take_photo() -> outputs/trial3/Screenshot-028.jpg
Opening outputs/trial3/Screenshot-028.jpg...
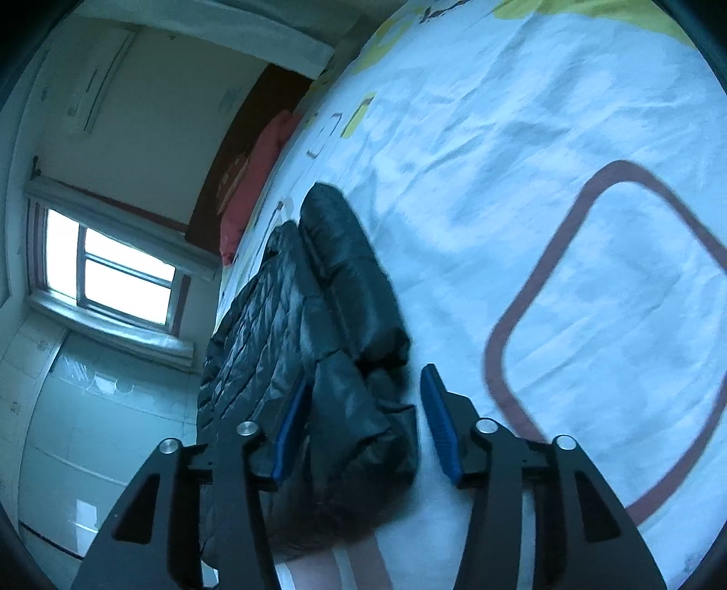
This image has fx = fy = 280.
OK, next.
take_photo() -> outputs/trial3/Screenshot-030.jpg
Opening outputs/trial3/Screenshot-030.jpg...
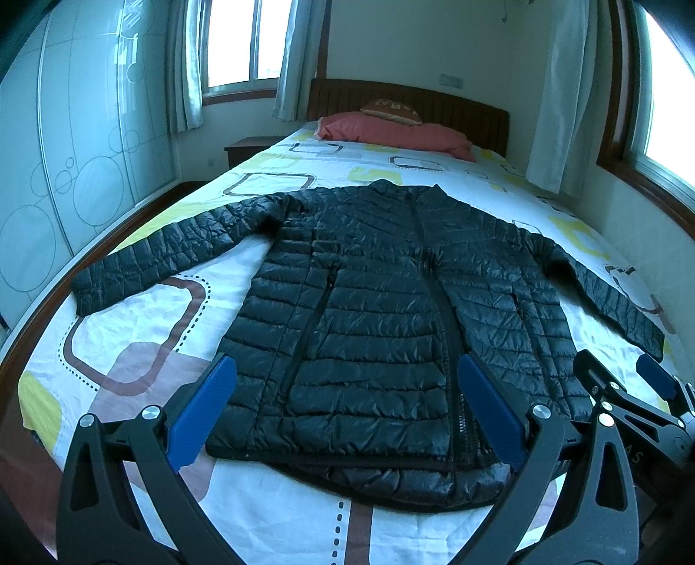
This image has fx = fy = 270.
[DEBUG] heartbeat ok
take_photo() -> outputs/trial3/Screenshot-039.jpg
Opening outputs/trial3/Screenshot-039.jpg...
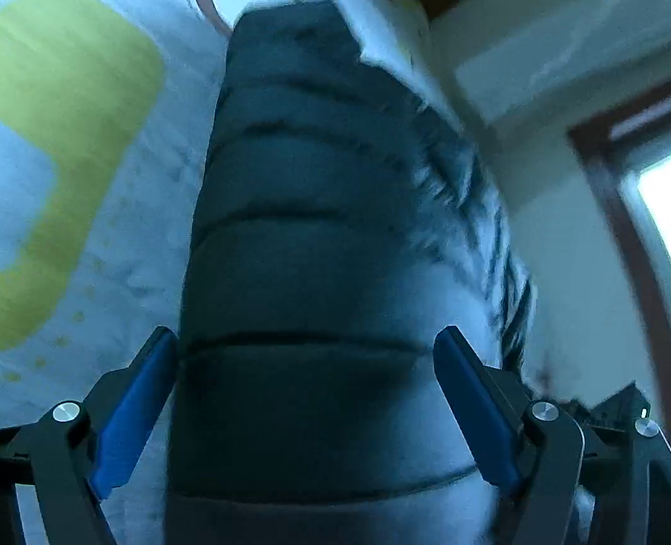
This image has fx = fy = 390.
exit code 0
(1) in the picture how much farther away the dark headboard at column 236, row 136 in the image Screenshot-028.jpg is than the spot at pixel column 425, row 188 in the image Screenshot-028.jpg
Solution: approximately 122.7 cm
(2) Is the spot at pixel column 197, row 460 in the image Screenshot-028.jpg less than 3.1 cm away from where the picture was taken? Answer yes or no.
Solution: no
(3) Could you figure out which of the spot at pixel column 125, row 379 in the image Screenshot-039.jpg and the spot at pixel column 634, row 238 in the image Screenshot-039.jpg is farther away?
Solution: the spot at pixel column 634, row 238 in the image Screenshot-039.jpg
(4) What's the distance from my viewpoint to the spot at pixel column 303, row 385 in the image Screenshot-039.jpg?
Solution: approximately 11.1 cm
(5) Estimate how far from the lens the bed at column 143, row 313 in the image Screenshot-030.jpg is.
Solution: approximately 31.3 cm
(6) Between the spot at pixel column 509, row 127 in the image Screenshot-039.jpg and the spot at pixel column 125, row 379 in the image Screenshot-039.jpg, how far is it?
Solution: approximately 109.6 cm
